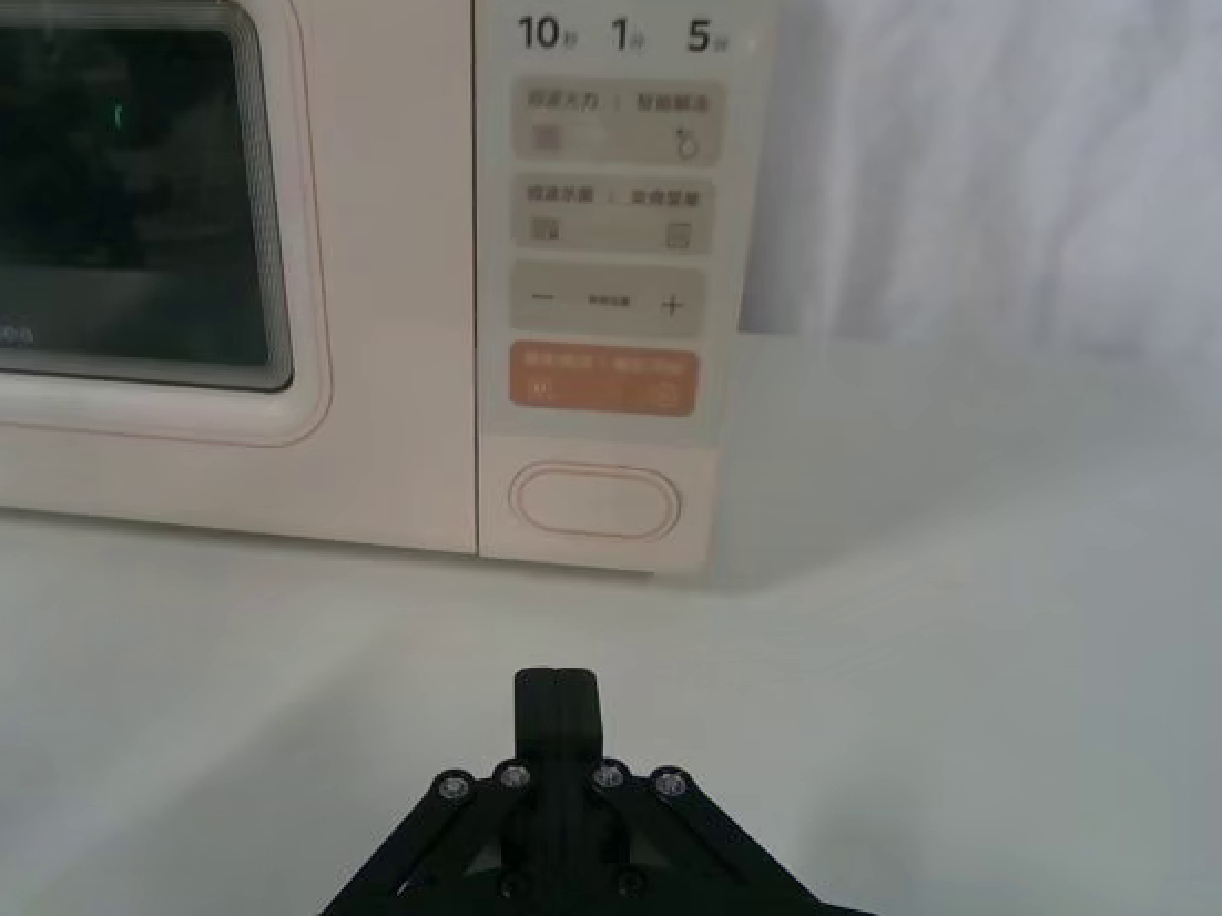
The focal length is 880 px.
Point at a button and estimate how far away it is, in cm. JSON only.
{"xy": [564, 500], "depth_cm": 29.9}
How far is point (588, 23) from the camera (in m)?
0.231
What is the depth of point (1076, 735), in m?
0.265
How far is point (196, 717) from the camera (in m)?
0.266
